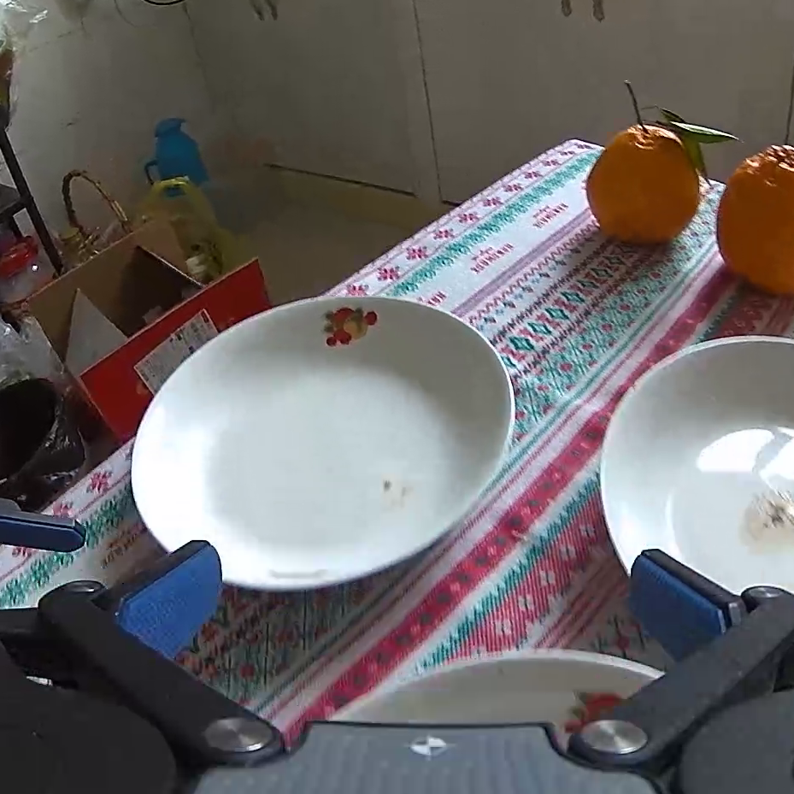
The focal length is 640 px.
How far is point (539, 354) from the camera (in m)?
0.347
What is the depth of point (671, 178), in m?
0.369
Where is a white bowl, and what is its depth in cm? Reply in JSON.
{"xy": [566, 691], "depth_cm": 19.3}
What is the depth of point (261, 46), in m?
1.435
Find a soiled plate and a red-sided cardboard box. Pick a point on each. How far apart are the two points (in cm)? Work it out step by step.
Soiled plate: at (328, 436), depth ≈ 31.2 cm
Red-sided cardboard box: at (133, 281), depth ≈ 103.4 cm
Offset in the image plane ≈ 52.7 cm
Depth offset = 103.4 − 31.2 = 72.2 cm
Total distance = √(offset in the image plane² + depth offset²) = √(52.7² + 72.2²) = 89.4 cm
